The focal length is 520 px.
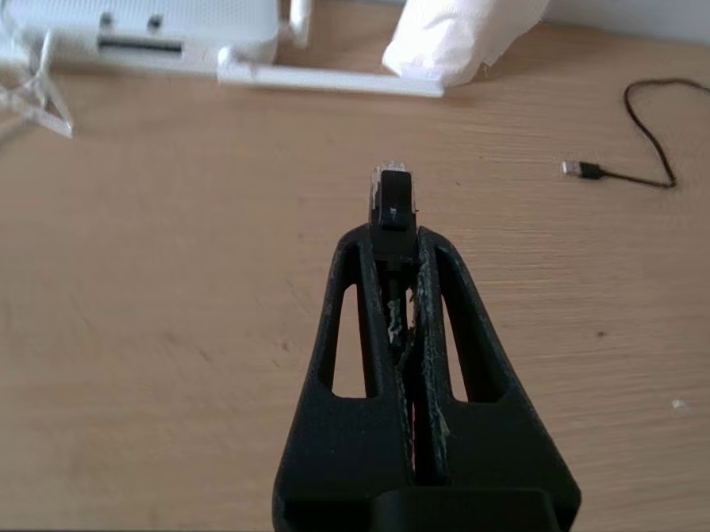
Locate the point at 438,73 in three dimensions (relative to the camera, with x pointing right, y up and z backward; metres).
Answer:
(0.065, 0.150, -0.402)

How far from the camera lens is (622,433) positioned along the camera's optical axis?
30.3cm

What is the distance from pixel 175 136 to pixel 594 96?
13.73 inches

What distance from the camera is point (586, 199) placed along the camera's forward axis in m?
0.390

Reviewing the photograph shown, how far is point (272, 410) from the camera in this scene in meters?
0.266

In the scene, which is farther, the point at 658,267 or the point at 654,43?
the point at 654,43

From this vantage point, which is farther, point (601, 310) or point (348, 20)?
point (348, 20)

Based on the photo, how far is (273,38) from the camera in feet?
1.206

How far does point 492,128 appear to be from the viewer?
40.4 centimetres

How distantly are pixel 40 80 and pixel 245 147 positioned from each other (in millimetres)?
143

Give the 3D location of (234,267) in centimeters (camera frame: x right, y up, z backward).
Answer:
(-7.0, -0.1, -30.5)

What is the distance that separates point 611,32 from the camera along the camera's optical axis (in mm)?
507

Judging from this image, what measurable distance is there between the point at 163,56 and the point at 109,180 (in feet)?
0.332

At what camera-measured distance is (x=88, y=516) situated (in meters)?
0.229

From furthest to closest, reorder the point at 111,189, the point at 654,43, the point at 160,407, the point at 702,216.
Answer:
the point at 654,43 > the point at 702,216 > the point at 111,189 > the point at 160,407

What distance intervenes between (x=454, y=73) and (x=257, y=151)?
16.7cm

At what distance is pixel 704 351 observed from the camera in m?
0.337
